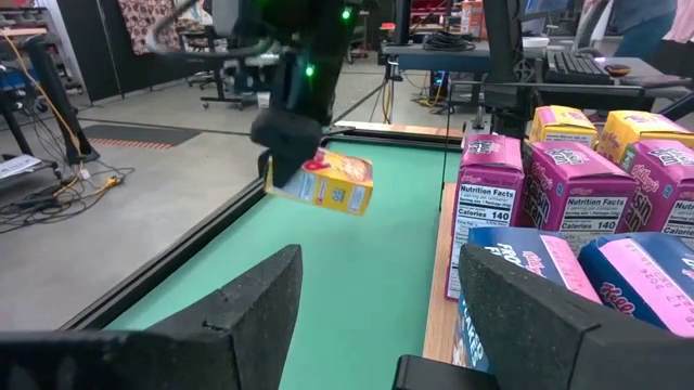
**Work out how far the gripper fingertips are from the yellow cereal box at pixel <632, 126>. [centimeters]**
roughly 30.7 cm

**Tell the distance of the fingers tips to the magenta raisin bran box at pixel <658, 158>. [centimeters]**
roughly 25.5 cm

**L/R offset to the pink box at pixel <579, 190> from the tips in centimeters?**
right by 12.8 cm

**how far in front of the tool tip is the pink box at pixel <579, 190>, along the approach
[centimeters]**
roughly 10.3 cm

